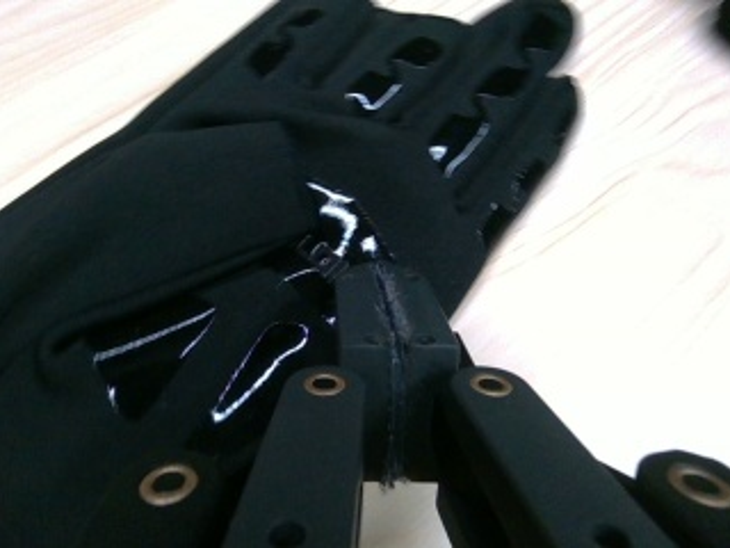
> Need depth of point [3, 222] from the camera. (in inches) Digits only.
4
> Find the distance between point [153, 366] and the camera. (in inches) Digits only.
4
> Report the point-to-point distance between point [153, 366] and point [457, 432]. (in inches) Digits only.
2
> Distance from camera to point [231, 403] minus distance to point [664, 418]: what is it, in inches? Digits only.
-1
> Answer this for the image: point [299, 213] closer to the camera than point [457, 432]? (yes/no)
no
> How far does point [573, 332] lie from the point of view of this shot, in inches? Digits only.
5
